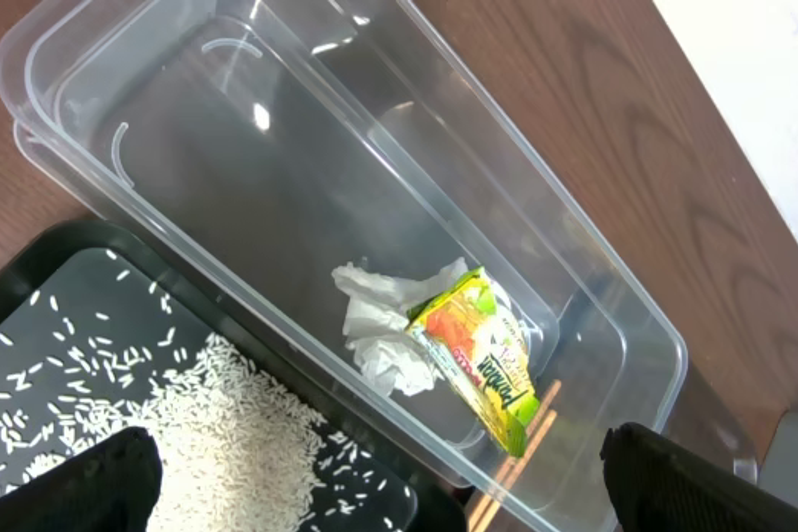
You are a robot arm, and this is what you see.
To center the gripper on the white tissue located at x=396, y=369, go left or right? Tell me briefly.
Right, no doubt.
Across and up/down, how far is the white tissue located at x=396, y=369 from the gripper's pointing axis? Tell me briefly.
Move 1.0 cm to the right and 8.9 cm down.
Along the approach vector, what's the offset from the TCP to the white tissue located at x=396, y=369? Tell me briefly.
14.5 cm in the pointing direction.
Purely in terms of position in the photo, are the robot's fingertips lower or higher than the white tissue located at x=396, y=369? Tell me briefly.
In the photo, the robot's fingertips appear lower than the white tissue located at x=396, y=369.
